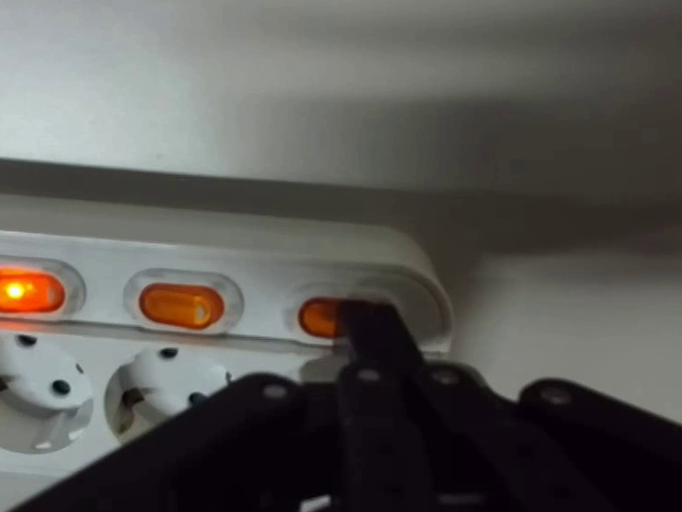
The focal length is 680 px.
Is the point at 481,218 less than 0.3 m from the camera? (Y/N) Y
What is the distance between the camera and the point at 114,103, in m? 0.183
Of the point at 374,264 and the point at 656,110, which sits deeper in the scene? point at 656,110
